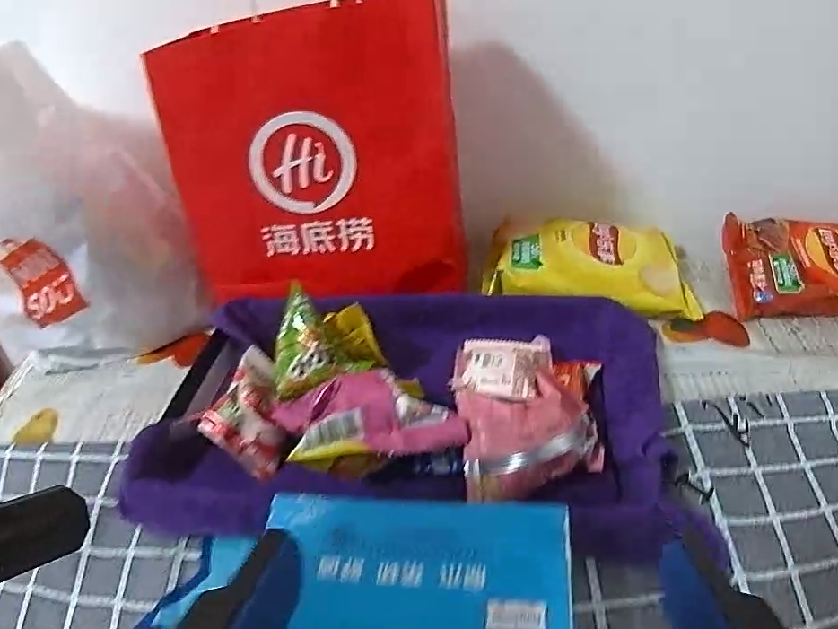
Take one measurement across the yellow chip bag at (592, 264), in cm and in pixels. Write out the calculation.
Physical size: about 17.0 cm
Endpoints: (492, 250), (681, 277)
Apparent size = sqrt((681 - 492)^2 + (277 - 250)^2) = 191 px
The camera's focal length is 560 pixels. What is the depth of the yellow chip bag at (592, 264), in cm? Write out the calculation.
Depth = focal length * physical size / apparent size = 560 * 17.0 / 191 = 49.8 cm
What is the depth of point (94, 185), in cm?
35.3
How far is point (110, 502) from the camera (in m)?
0.33
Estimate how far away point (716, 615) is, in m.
0.08
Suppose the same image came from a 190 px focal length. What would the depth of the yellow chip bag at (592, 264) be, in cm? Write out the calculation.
Depth = focal length * physical size / apparent size = 190 * 17.0 / 191 = 16.9 cm
